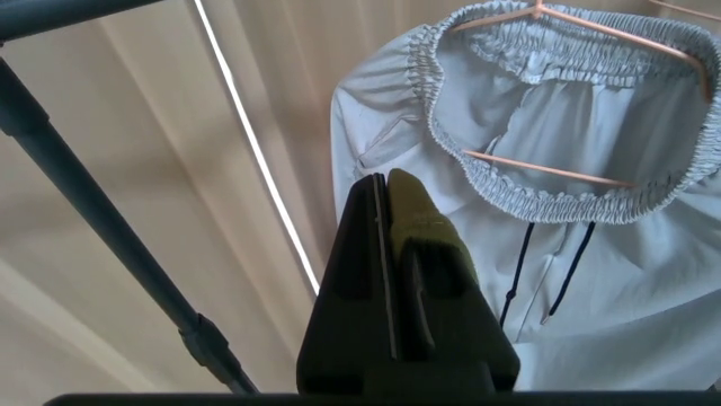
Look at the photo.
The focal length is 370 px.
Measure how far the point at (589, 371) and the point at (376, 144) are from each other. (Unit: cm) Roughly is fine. 38 centimetres
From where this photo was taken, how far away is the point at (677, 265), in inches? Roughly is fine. 11 inches
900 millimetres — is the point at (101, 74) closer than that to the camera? yes
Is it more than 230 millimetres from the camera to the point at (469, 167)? yes
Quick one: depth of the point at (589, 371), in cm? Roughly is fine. 44 centimetres
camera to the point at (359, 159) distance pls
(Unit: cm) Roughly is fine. 43 centimetres
